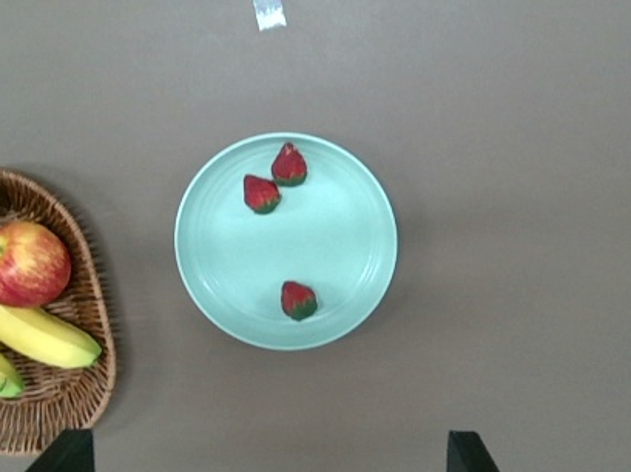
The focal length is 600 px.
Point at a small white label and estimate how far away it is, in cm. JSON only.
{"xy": [269, 11], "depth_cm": 51.7}
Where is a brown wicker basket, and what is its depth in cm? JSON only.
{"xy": [60, 397], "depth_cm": 58.0}
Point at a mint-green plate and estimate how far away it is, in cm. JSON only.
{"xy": [327, 238], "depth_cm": 55.0}
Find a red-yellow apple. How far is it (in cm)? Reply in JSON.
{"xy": [22, 264], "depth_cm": 49.1}
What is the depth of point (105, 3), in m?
0.52
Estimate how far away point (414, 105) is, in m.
0.53
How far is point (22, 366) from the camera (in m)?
0.57
